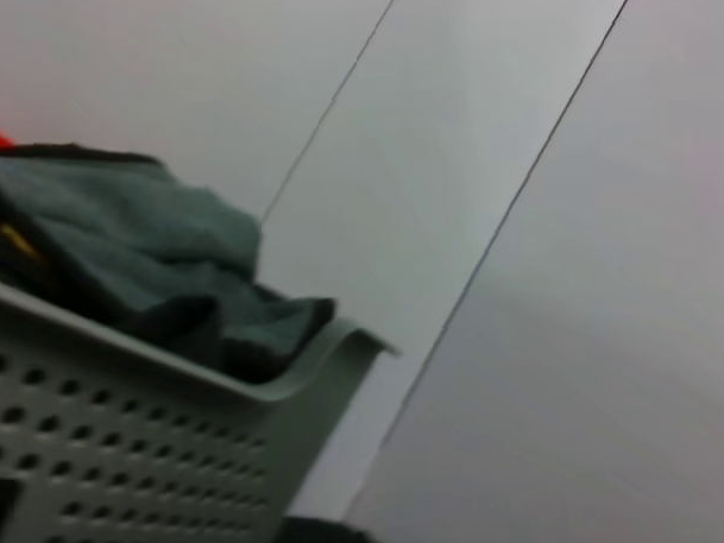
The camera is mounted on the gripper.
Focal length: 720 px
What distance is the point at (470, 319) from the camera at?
900 mm.
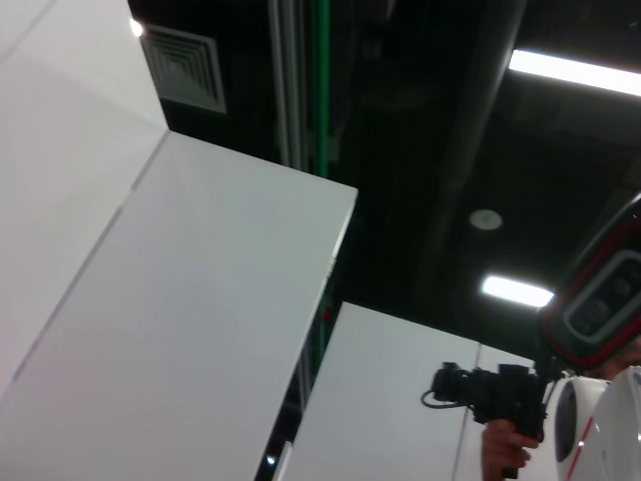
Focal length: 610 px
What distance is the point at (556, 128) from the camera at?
3002 mm.
